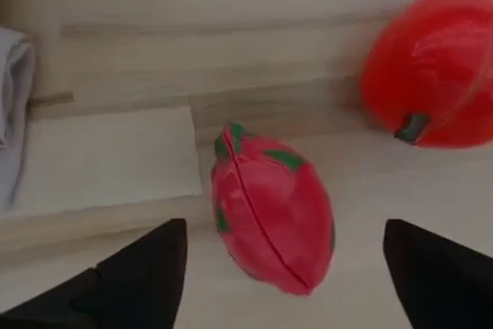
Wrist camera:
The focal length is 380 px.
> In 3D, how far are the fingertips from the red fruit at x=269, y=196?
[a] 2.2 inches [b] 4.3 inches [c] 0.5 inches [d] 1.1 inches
[d] 1.1 inches
